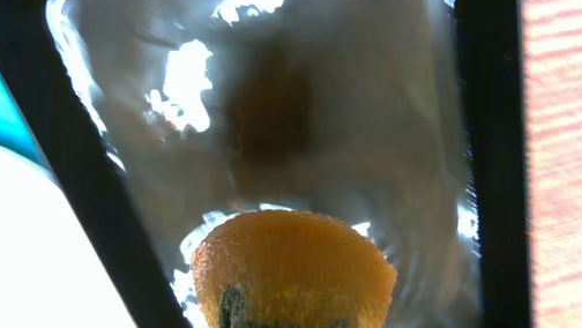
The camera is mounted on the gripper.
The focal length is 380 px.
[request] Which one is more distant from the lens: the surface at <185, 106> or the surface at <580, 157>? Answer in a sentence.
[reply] The surface at <580, 157> is the more distant one.
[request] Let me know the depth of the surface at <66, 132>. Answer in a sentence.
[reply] That's 0.157 m.
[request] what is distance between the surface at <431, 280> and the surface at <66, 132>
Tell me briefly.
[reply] About 0.210 m.
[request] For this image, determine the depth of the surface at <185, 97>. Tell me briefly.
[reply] 0.176 m from the camera.
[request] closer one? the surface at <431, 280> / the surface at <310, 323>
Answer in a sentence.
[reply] The surface at <310, 323> is the nearer one.
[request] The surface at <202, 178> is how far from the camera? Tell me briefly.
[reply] Roughly 0.190 m from the viewpoint.
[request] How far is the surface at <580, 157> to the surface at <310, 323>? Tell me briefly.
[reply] Just about 0.209 m.
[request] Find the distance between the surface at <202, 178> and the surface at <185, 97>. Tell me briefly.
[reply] Around 0.041 m.
